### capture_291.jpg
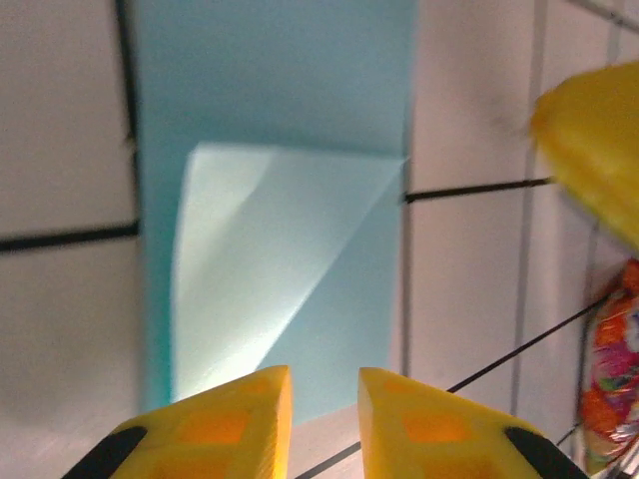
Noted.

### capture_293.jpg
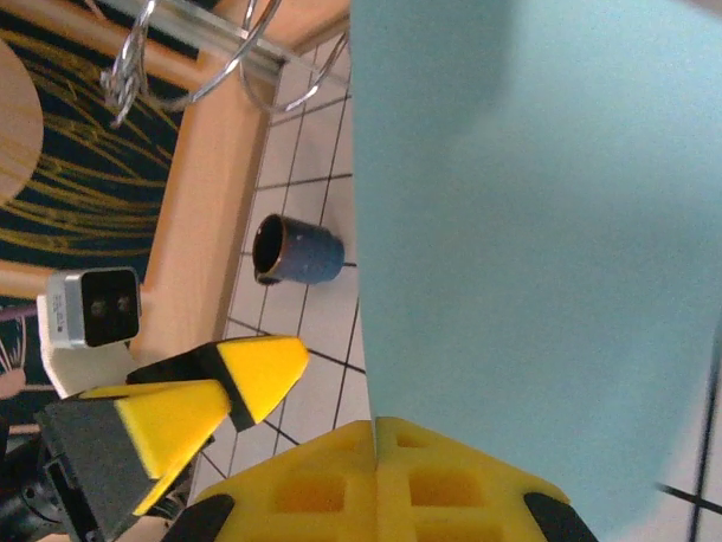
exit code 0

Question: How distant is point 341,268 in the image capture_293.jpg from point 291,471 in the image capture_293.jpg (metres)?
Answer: 0.432 m

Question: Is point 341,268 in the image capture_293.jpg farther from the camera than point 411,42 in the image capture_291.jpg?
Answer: yep

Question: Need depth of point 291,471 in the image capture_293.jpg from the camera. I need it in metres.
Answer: 0.071 m

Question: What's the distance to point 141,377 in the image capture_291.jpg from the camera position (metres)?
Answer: 0.107 m

